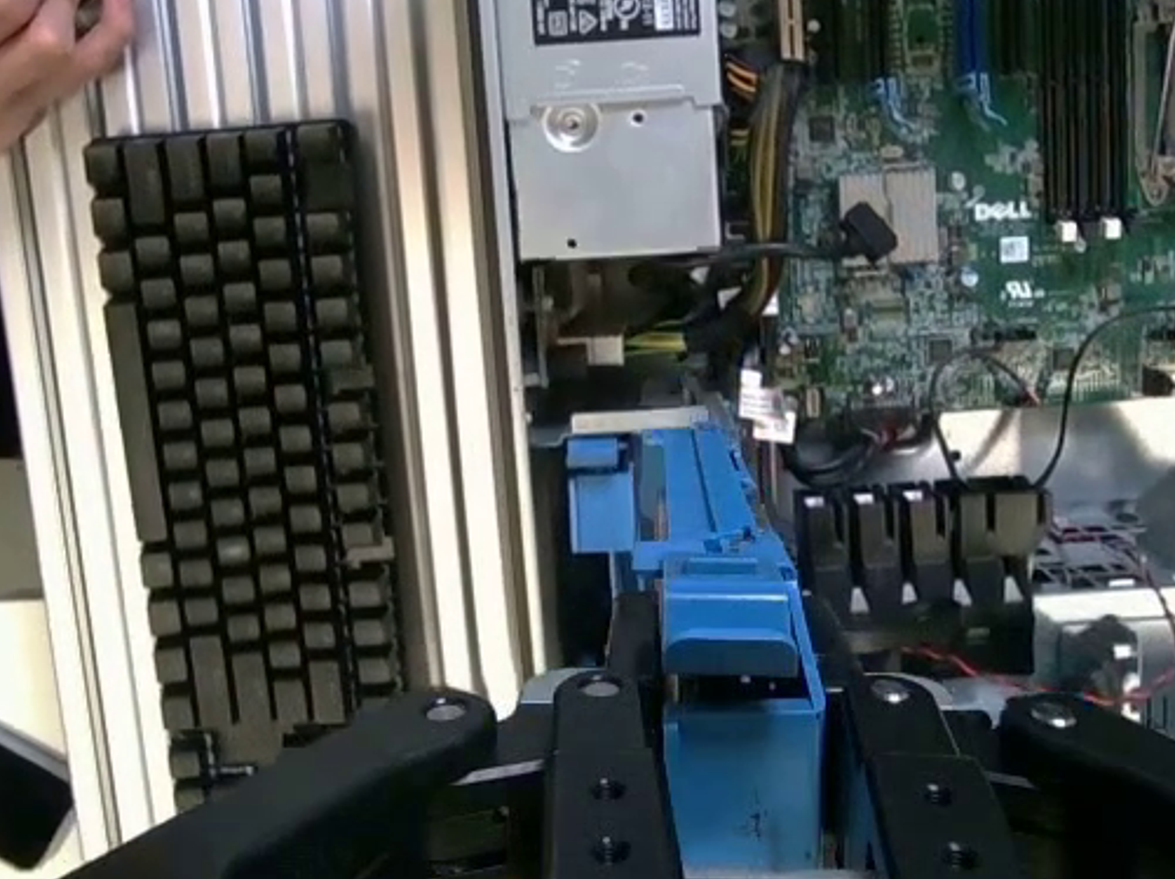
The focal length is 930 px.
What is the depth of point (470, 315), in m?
0.452
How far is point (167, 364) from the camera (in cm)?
42.7
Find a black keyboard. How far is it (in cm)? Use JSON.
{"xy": [226, 226], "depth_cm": 41.9}
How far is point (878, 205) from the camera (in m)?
0.421
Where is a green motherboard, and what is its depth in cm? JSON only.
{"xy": [1103, 94], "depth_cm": 42.3}
